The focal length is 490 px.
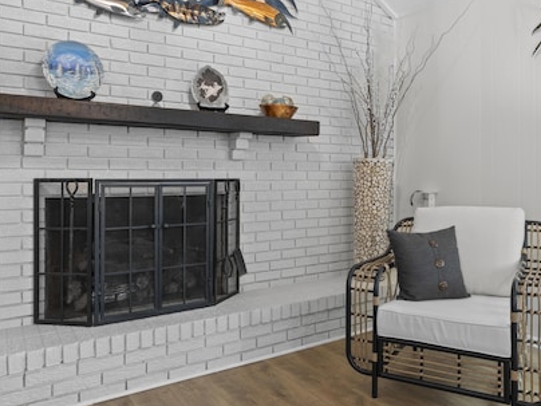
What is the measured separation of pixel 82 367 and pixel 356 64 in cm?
287

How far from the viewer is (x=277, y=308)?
10.3 feet

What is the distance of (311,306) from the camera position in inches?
129

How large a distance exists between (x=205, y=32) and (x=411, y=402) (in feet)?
8.32

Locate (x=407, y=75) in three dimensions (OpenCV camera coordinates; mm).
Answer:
(1131, -1048, 3926)

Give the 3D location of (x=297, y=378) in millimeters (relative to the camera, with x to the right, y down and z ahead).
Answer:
(160, 970, 2811)

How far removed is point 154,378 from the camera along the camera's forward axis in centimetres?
281

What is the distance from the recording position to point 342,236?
395 centimetres

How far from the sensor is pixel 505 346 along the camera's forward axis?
6.81 feet

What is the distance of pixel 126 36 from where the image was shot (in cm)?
303

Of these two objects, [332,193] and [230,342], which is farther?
[332,193]

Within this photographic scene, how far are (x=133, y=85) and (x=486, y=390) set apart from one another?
2.63 m

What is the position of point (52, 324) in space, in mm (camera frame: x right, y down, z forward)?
(-1159, 649, 2843)

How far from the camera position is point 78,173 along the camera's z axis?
9.59ft

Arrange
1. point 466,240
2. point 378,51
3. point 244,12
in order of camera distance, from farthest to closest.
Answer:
point 378,51 → point 244,12 → point 466,240

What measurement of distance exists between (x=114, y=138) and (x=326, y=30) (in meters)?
1.85

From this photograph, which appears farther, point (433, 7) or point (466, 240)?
point (433, 7)

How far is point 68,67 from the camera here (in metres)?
2.73

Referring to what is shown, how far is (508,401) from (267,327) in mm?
1467

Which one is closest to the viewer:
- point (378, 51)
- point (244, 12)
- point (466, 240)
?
point (466, 240)

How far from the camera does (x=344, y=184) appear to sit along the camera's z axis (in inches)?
155

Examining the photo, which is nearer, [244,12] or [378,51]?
[244,12]

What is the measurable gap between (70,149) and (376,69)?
2442mm
